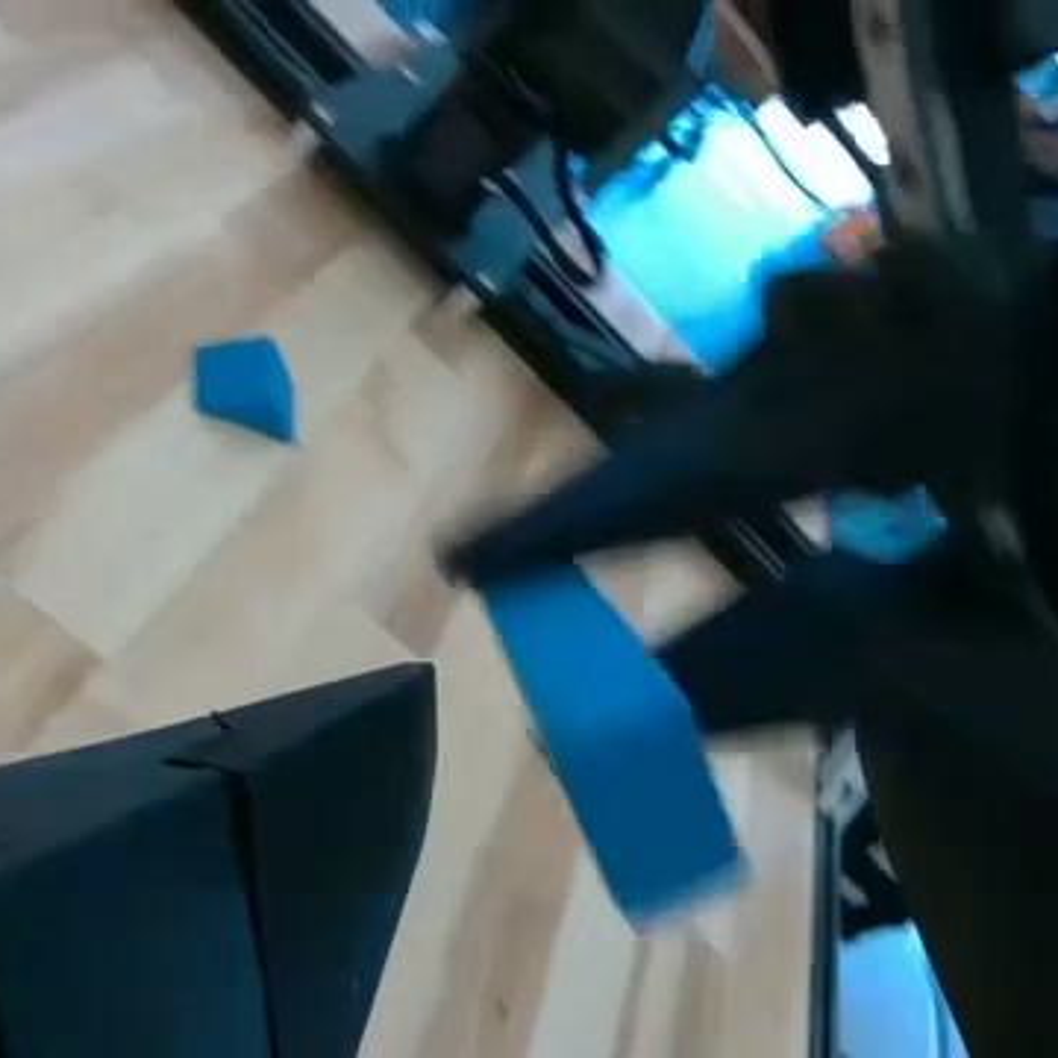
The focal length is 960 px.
the blue block at pixel <624, 747> width across: 0.6 inches
depth to the blue block at pixel <624, 747>: 4.0 inches
